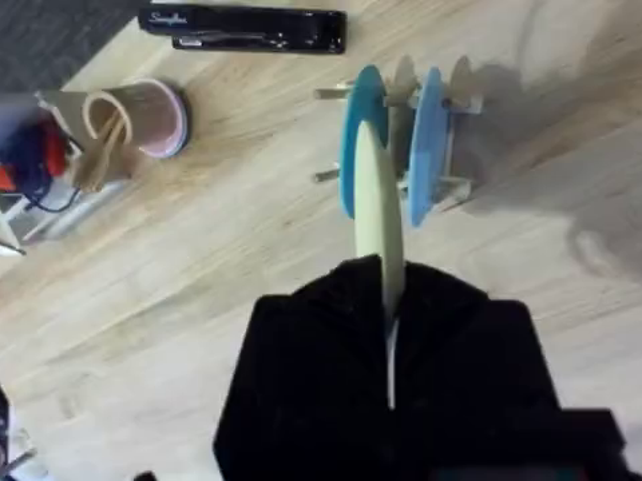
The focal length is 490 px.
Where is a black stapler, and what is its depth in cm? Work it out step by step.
Position in the image: (242, 27)
Edge pixels: (139, 25), (346, 32)
Span in pixels = sqrt((346 - 139)**2 + (32 - 25)**2) = 207 px
True span ~ 18.1 cm
Depth = focal length * true span / span in pixels = 490 * 18.1 / 207 = 42.8 cm
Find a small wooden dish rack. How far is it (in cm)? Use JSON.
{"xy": [450, 187], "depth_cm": 41.2}
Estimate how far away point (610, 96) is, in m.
0.358
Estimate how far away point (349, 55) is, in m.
0.424
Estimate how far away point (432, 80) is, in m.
0.319
